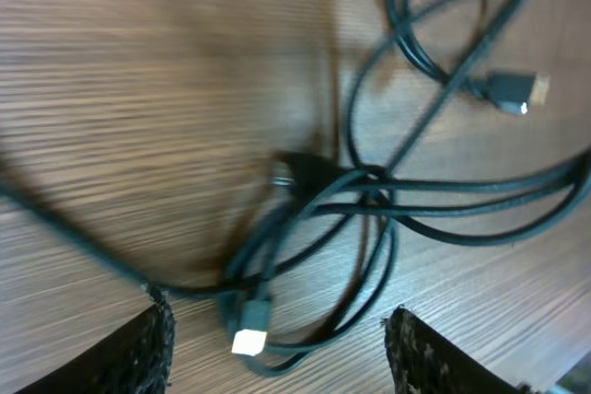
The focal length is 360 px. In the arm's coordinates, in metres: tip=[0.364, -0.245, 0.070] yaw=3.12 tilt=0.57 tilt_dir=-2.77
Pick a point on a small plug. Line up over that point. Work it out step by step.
Small plug: pixel (250, 337)
Going straight down, the gripper lands at: (194, 233)
Offset right in the image: about 0.020 m
Offset up in the image: about -0.052 m
Image right, in the arm's axes = (cos(yaw), sin(yaw)) = (cos(3.12), sin(3.12)) = (-1.000, 0.022)
Image up, in the arm's axes = (-sin(yaw), cos(yaw)) = (-0.022, -1.000)
Move = offset right * image right + offset up * image up = 0.020 * (-1.000, 0.022) + (-0.052) * (-0.022, -1.000) = (-0.019, 0.052) m
Goal = tip + move = (0.364, -0.245) + (-0.019, 0.052) = (0.345, -0.193) m
Length of the move = sqrt((-0.019)^2 + 0.052^2) = 0.055 m
Lined up before the move (within 0.02 m)? 0.055 >= 0.02, so no
